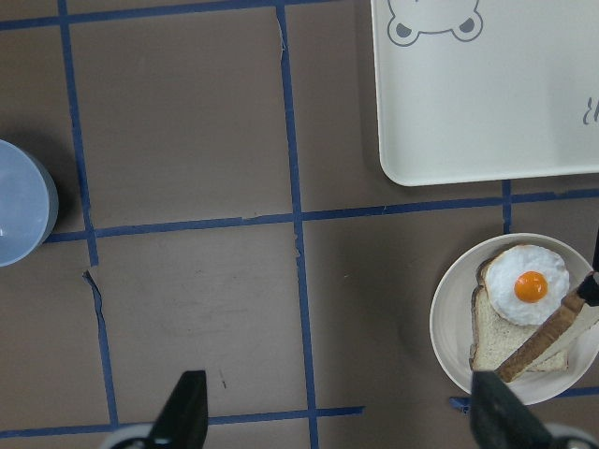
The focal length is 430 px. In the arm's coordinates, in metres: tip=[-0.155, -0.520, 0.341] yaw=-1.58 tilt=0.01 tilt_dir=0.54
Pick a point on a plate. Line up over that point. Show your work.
Plate: at (450, 325)
Going straight down, the gripper lands at: (314, 246)
Error right in the image: about 0.159 m
Error up in the image: about -0.094 m
Image right, in the arm's axes = (cos(yaw), sin(yaw)) = (cos(-1.58), sin(-1.58)) = (-0.009, -1.000)
Image up, in the arm's axes = (-sin(yaw), cos(yaw)) = (1.000, -0.009)
Move = error right * image right + error up * image up = 0.159 * (-0.009, -1.000) + (-0.094) * (1.000, -0.009) = (-0.095, -0.158) m
Goal = tip + move = (-0.155, -0.520) + (-0.095, -0.158) = (-0.250, -0.678) m
Distance to move = sqrt((-0.095)^2 + (-0.158)^2) = 0.184 m
Lined up before the move (within 0.02 m)? 0.184 >= 0.02, so no
